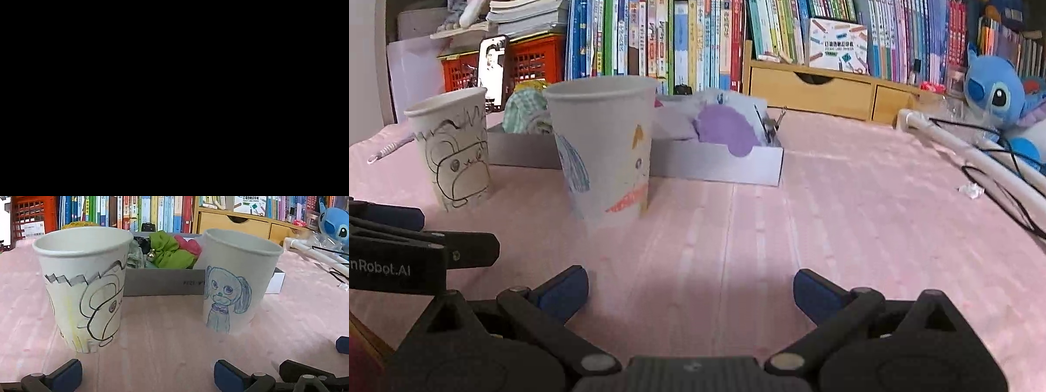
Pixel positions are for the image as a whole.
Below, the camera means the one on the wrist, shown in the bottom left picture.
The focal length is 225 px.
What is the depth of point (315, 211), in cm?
60.8
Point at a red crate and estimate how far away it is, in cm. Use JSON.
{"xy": [30, 211], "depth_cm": 48.8}
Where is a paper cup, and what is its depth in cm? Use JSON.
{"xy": [83, 286], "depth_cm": 14.5}
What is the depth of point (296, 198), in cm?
59.9
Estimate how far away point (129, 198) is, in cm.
57.0
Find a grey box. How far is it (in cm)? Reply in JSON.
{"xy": [160, 280], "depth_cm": 26.3}
